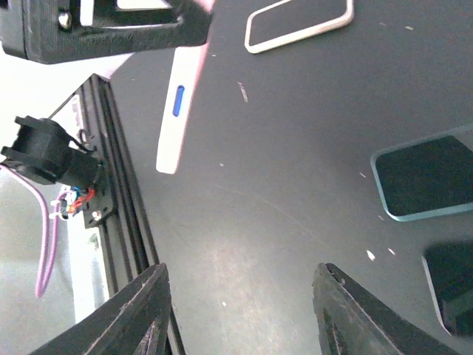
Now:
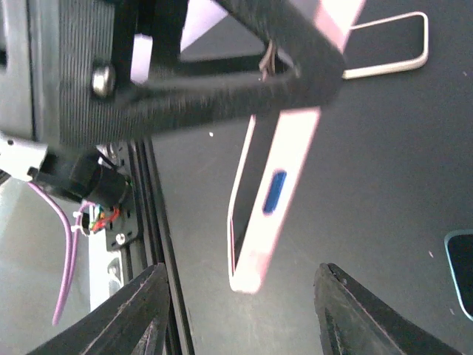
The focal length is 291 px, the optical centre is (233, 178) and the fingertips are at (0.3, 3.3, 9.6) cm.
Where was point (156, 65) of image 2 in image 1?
[97, 16]
